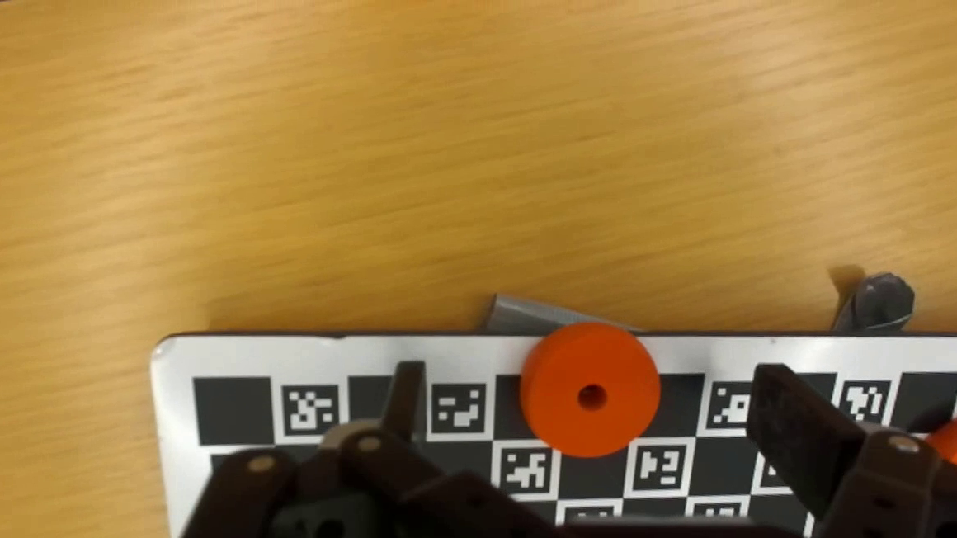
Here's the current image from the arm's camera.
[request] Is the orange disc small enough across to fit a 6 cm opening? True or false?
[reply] True
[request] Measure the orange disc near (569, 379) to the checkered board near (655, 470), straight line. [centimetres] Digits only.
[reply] 4.6
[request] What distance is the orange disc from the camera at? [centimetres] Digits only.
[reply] 16.1
